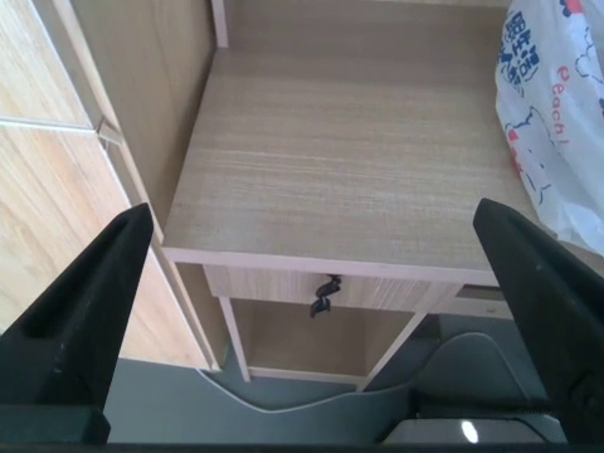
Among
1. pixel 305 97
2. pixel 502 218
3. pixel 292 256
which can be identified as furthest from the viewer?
pixel 305 97

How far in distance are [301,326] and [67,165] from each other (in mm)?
685

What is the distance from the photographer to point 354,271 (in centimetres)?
40.9

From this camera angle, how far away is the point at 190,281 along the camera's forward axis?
0.605 meters

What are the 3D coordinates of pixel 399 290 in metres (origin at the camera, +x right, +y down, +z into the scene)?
(0.108, 0.073, 0.480)

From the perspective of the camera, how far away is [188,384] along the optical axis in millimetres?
973

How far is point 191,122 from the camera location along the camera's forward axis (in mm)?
524

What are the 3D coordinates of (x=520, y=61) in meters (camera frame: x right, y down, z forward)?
(0.232, -0.177, 0.472)

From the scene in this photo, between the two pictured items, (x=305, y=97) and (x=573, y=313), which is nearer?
(x=573, y=313)

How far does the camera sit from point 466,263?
40.3 cm

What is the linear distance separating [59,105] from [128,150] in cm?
7.3

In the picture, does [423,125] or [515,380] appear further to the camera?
[515,380]

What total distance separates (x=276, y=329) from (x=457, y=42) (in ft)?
2.147

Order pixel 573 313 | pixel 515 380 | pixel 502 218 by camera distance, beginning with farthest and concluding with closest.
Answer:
pixel 515 380 > pixel 502 218 > pixel 573 313

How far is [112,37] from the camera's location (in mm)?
317

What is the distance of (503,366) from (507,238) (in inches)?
42.89

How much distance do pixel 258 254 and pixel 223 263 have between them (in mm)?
41

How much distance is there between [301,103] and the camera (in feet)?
1.696

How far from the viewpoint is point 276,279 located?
463mm

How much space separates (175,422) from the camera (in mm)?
925

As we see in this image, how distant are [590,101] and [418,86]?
21.4cm

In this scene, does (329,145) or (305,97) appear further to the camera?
(305,97)

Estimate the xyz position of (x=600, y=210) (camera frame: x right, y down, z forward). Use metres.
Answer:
(0.262, -0.013, 0.391)
